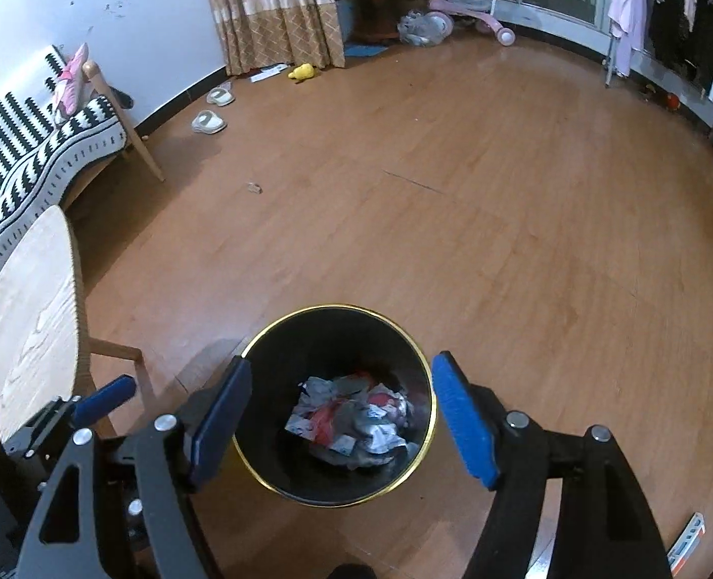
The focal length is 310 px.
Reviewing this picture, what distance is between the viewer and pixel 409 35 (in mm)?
1473

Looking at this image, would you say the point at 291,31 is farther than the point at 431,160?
Yes

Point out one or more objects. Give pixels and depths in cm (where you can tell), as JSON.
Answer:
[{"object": "striped sofa", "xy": [12, 152]}, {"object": "trash", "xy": [356, 418], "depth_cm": 45.5}, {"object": "small packet", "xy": [690, 542]}]

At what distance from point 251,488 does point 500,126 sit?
1319 mm

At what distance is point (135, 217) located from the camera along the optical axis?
969mm

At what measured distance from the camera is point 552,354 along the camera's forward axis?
547 millimetres

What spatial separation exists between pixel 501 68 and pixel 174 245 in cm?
181.0

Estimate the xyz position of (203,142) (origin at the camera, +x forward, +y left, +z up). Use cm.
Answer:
(116.6, 68.6, 66.2)

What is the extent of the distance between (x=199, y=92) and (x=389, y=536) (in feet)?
7.617

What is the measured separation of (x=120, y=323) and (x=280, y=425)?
65.7 cm

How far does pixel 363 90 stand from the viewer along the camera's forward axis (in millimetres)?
1195

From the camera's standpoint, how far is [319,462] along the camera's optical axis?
452 mm

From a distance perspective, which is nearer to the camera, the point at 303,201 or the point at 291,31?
the point at 303,201

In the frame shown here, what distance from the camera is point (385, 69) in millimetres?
1309

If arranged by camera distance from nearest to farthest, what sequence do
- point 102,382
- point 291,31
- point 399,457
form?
point 399,457 → point 102,382 → point 291,31

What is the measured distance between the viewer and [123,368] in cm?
64.8

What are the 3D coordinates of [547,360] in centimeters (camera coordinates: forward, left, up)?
(54.3, -39.6, -14.8)

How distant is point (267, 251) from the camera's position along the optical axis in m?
0.775
